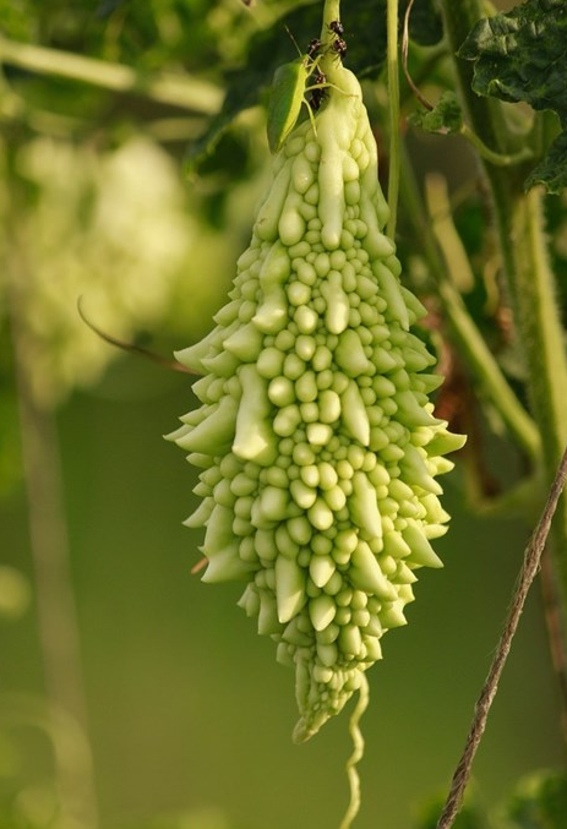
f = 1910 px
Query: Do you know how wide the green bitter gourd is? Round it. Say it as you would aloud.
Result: Two inches
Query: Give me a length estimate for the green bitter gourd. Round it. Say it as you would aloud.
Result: Five inches
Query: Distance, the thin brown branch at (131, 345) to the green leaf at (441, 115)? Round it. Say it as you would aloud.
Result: Four inches
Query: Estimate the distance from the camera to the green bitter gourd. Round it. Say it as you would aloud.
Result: Fifteen inches
